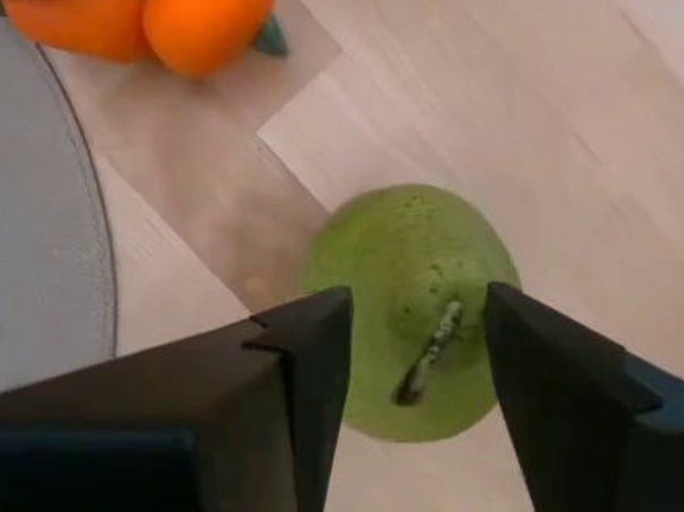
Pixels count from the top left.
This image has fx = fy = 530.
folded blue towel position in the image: Not found.
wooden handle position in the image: Not in view.
